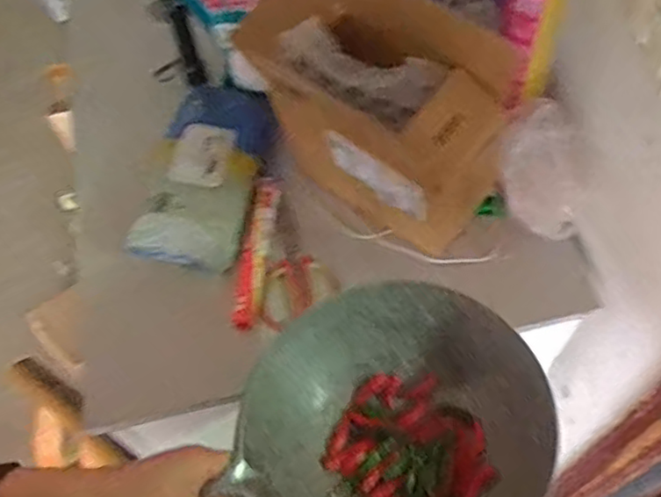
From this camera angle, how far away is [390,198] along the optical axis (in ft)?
2.427

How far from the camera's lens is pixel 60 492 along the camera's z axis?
0.439 m

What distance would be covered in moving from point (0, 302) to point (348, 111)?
4.207ft

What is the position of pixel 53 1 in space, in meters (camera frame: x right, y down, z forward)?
(-0.897, -0.803, 2.337)

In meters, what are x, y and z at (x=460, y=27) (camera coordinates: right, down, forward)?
(0.163, -0.271, 0.803)

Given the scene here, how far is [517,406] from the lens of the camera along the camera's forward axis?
478mm

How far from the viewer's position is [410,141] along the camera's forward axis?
64.7cm

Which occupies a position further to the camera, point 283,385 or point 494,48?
point 494,48

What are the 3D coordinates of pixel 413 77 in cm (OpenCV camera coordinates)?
(8.7, -17.4, 66.7)

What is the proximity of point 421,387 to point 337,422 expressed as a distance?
0.079 m

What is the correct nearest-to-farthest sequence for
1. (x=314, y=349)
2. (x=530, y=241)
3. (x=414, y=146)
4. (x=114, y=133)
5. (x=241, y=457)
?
(x=241, y=457), (x=314, y=349), (x=414, y=146), (x=530, y=241), (x=114, y=133)

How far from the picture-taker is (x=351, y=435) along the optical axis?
0.532 metres

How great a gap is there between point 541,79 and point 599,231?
0.645 feet

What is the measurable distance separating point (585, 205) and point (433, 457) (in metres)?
0.376

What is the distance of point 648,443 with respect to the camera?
2.259 feet

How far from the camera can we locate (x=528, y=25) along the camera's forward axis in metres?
0.664

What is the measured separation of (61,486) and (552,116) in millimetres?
589

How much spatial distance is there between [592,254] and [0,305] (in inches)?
56.68

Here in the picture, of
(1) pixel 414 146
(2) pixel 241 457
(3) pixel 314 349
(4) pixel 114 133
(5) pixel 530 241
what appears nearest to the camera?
(2) pixel 241 457

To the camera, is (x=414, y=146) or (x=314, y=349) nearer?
(x=314, y=349)

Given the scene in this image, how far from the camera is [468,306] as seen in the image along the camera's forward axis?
0.513 metres

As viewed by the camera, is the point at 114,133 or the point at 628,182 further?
the point at 114,133

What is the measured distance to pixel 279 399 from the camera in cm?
53.7
